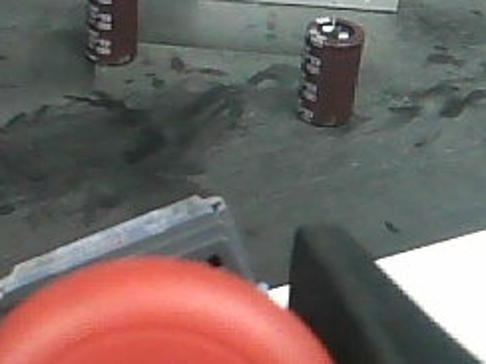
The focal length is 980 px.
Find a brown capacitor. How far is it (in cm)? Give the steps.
Position in the image: (335, 42)
Edges: (321, 123), (337, 19)
Apparent span = sqrt((337 - 321)**2 + (123 - 19)**2) = 105 px
Real span ~ 5.6 cm
Depth = focal length * real span / apparent span = 980 * 5.6 / 105 = 52.3 cm
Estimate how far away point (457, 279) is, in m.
0.387
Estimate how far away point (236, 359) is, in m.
0.081
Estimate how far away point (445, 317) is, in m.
0.372
